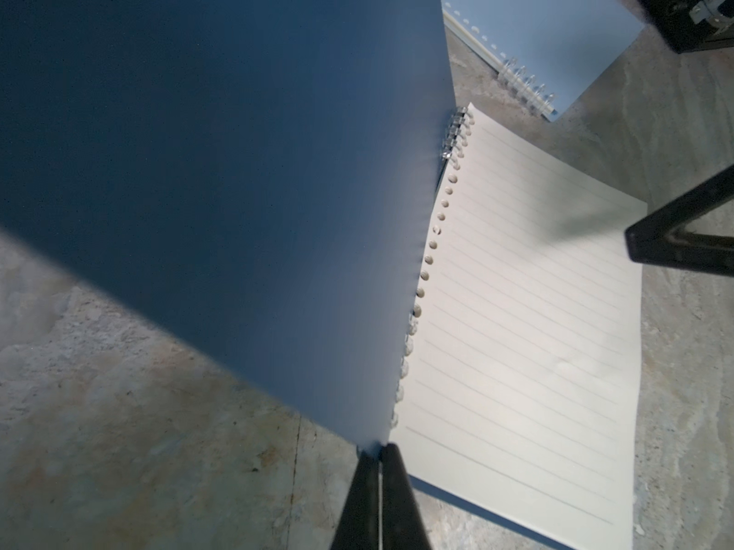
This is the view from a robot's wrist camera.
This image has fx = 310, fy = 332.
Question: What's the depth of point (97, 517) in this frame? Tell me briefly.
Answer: In camera coordinates, point (97, 517) has a depth of 11.8 centimeters.

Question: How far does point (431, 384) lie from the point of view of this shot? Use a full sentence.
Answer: Relative to the camera, point (431, 384) sits at a depth of 15.3 centimeters.

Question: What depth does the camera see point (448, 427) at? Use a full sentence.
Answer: Seen from the camera, point (448, 427) lies at a depth of 14.8 centimeters.

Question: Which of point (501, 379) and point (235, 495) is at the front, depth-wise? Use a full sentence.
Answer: Between point (235, 495) and point (501, 379), the nearer to the camera turns out to be point (235, 495).

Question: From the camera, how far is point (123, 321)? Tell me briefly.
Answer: Point (123, 321) appears at a camera distance of 14.0 centimeters.

